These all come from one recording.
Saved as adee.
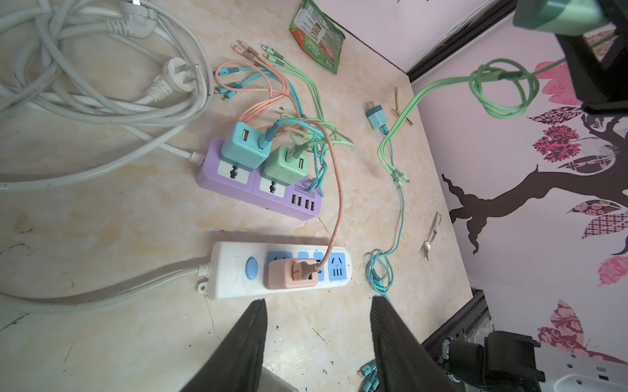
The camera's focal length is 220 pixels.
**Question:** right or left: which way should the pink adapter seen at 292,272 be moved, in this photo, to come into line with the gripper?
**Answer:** right

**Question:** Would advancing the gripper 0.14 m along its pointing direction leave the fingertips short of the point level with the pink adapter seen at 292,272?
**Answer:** no

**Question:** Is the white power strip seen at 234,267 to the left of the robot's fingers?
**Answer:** yes

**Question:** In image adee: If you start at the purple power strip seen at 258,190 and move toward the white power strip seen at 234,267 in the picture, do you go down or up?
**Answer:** down

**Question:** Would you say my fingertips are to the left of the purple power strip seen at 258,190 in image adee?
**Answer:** no

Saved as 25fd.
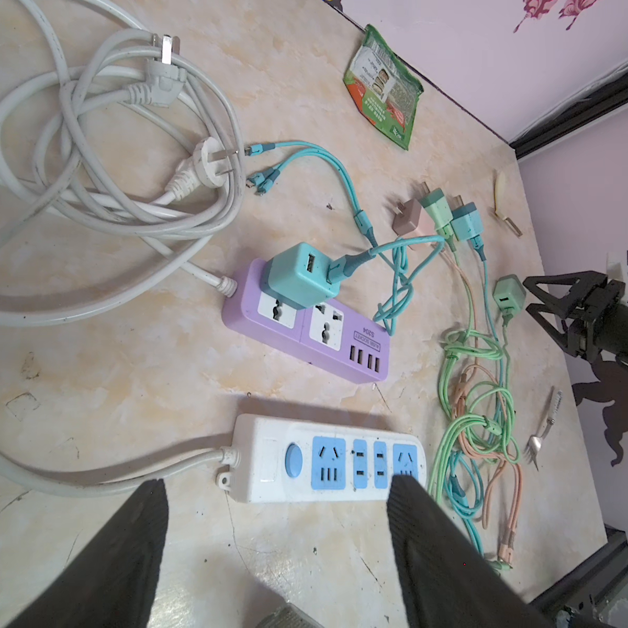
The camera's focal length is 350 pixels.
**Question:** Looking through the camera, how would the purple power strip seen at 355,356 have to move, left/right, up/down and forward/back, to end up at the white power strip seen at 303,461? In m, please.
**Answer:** left 0.05, down 0.06, back 0.05

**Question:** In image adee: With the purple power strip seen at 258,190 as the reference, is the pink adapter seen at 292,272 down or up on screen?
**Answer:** down

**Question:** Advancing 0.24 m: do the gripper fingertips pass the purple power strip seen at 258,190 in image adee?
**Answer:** yes

